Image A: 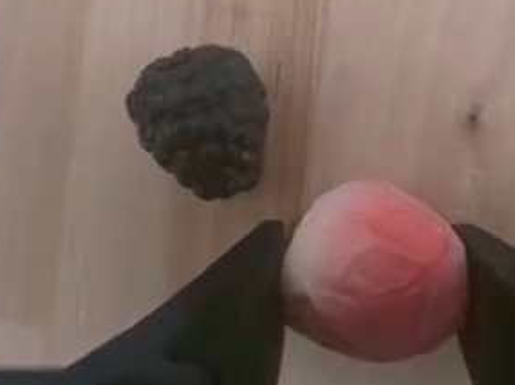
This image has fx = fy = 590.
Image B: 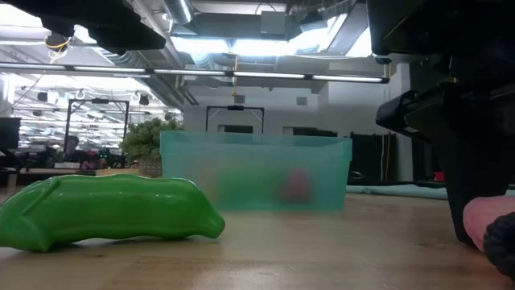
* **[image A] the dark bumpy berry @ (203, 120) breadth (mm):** 21
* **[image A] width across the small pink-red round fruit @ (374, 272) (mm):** 28
